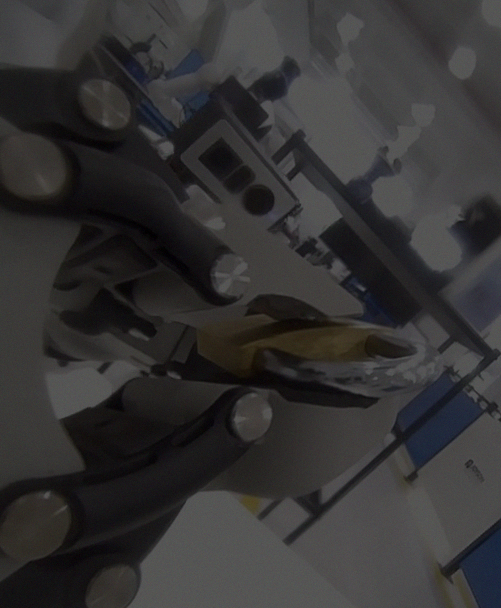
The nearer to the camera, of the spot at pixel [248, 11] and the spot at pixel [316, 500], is the spot at pixel [316, 500].
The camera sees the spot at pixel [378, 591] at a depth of 2.06 m.
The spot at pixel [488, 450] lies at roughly 3.23 m from the camera.
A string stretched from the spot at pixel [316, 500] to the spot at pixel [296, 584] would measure 0.76 m.
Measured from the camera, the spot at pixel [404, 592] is 2.23 m away.
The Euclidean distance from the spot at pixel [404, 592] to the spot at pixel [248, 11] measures 7.05 m.
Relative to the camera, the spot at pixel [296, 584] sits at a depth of 0.57 m.
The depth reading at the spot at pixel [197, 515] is 0.56 m.
